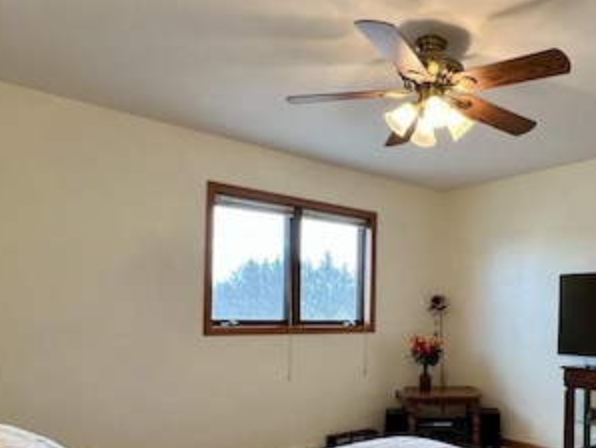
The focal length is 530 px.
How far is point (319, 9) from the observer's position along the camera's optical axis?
242 centimetres

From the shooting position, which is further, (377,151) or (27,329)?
(377,151)

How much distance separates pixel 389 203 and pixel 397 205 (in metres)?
0.10

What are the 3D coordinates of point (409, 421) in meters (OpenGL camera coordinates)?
(0.92, -1.65, -4.21)

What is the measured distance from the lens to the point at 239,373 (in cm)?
408

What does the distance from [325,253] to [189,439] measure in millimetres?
1808

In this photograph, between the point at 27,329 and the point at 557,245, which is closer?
the point at 27,329

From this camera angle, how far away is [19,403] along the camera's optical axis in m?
3.42

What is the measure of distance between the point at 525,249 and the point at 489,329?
837mm

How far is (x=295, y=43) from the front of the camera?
2.72 m

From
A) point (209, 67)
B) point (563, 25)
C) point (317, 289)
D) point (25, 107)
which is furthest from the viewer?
point (317, 289)

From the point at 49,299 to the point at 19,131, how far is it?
0.97 meters

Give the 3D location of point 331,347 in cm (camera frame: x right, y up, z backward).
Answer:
(30, -105, -450)

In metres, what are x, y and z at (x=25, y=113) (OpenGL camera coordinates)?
(-1.46, 0.58, -3.67)

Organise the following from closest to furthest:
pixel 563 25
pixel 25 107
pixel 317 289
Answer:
pixel 563 25
pixel 25 107
pixel 317 289

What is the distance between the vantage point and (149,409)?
3.73 meters

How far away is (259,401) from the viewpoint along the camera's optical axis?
13.5ft

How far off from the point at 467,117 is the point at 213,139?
2181 mm

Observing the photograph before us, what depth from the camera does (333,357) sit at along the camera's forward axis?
449 cm

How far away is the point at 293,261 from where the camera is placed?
447 centimetres

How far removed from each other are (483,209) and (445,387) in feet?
5.82

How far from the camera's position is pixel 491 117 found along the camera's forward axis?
2560mm

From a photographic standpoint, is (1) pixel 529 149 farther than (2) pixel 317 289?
No
